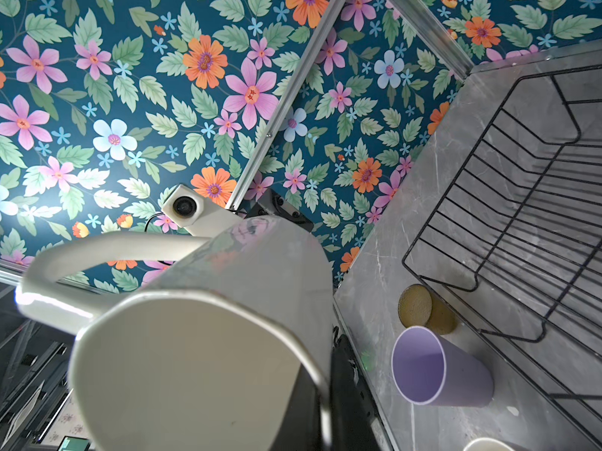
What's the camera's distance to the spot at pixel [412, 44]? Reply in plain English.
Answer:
That's 63.8 cm.
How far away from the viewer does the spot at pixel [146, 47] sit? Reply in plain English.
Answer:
57.4 cm.
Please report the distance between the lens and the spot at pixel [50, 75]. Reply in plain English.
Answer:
The depth is 58.0 cm.
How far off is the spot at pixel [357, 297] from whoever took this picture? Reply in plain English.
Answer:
It's 68.9 cm away.
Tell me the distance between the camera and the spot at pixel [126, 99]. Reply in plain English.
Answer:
Looks like 60.9 cm.
